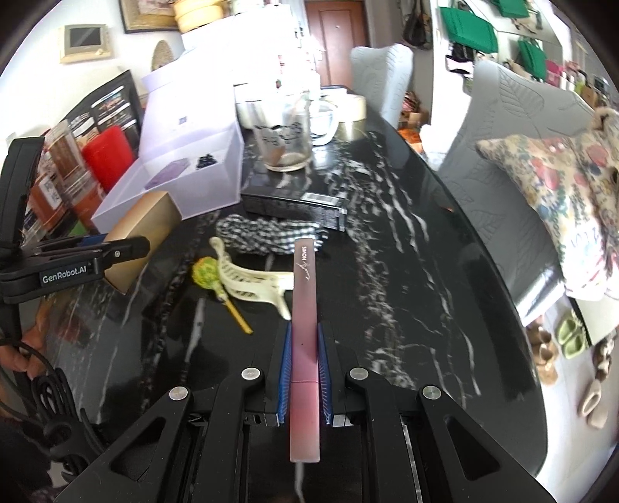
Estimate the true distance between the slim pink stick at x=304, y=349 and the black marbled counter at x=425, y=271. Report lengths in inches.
5.0

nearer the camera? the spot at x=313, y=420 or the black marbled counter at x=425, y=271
spot at x=313, y=420

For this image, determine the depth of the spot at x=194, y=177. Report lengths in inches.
9.4

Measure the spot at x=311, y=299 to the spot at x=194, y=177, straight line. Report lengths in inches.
8.2

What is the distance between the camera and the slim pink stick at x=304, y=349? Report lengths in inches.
4.3

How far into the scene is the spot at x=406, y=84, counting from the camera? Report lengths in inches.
18.1

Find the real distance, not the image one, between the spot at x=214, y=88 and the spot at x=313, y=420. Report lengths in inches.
22.5

